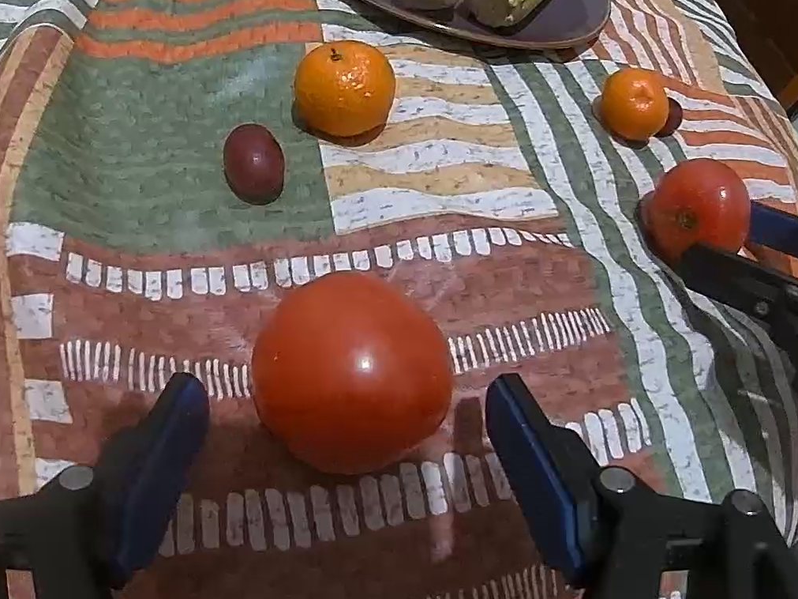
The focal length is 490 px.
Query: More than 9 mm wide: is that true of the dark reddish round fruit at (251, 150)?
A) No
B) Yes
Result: B
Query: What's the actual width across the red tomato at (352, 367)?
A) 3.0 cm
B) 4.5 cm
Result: B
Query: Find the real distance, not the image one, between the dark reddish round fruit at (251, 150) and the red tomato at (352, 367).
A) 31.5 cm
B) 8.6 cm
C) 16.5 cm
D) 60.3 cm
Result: B
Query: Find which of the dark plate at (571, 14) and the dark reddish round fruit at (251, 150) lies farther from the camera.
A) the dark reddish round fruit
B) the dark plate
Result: B
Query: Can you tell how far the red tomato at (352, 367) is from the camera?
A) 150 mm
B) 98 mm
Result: B
